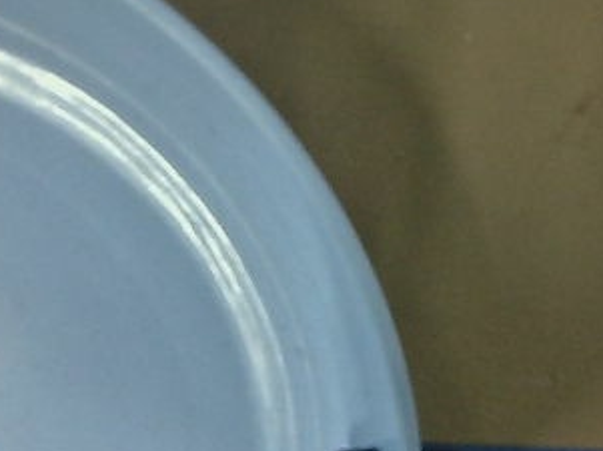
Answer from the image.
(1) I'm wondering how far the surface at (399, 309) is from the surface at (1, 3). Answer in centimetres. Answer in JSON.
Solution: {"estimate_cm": 8.0}
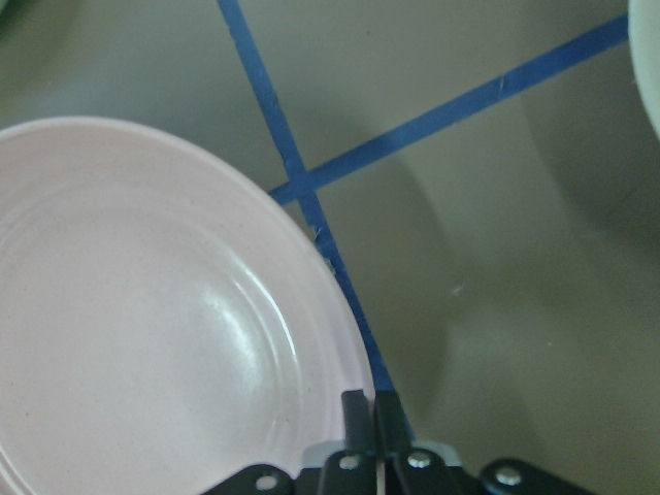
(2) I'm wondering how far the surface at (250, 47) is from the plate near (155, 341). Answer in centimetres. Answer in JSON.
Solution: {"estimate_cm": 14.7}
